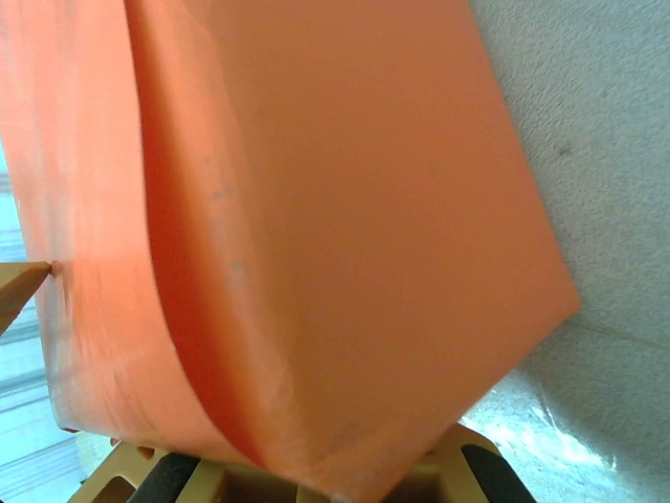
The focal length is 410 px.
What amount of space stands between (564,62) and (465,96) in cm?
2.2

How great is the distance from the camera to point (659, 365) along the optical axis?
73 mm

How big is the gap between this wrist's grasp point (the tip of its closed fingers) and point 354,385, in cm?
4.5

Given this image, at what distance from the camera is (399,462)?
0.058 metres

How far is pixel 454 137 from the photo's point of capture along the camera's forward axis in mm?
70

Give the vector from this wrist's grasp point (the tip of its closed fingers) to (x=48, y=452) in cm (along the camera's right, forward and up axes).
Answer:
(-42.7, 52.0, -27.1)

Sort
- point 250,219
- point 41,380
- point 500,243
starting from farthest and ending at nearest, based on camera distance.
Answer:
point 41,380 > point 500,243 > point 250,219

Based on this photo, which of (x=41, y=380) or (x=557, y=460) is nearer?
(x=557, y=460)

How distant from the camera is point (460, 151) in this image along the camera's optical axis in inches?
2.76

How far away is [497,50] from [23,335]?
29.11 inches

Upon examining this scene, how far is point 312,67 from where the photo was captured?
0.057 m

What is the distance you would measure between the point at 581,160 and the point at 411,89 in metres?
0.037

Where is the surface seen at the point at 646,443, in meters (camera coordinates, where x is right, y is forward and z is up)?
(0.059, 0.077, -0.036)

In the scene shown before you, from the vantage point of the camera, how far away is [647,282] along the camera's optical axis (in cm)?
7.3

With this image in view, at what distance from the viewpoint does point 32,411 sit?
1.988 ft

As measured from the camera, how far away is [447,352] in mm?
60

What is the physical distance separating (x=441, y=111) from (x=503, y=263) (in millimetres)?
28

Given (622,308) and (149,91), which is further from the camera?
(622,308)

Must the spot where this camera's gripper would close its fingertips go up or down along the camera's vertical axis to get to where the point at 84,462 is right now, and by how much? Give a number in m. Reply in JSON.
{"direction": "down", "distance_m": 0.274}

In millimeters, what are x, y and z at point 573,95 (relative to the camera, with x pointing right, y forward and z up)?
(45, 77, 29)

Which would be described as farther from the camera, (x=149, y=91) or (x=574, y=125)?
(x=574, y=125)

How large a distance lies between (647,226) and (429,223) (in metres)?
0.041

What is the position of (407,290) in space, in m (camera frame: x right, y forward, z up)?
(0.011, 0.059, -0.006)

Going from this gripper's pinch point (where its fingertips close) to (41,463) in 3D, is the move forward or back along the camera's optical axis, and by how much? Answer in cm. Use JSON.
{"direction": "forward", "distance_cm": 51.4}

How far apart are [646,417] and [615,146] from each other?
50mm

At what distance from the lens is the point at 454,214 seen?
0.066 meters

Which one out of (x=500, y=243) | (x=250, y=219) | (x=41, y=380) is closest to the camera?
(x=250, y=219)
